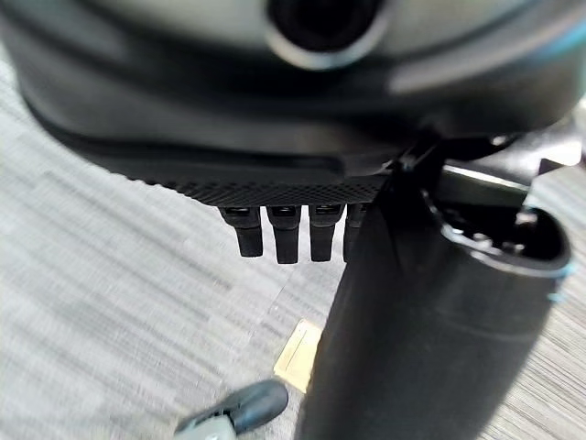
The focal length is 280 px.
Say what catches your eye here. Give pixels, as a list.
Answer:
- yellow floor tag [298,352]

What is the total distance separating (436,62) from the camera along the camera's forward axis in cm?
4.6

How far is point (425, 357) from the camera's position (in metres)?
0.061

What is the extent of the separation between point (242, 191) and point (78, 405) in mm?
685

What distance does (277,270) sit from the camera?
2.112 feet

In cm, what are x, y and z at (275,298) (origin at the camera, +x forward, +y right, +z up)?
(62.8, -7.1, -15.3)

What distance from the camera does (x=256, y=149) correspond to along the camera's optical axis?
0.060 m

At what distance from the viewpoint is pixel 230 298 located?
61.5cm

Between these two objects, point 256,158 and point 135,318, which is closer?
point 256,158

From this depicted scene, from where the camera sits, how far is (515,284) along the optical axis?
2.02 inches

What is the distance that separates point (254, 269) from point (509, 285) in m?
0.612

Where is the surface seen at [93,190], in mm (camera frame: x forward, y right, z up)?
(650, -497, 95)

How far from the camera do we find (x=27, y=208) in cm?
61.6

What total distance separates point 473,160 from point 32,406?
0.788 m

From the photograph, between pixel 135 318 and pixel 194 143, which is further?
pixel 135 318

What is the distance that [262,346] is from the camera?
1.951ft

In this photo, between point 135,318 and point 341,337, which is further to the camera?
point 135,318

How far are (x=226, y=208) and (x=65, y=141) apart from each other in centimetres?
7.2
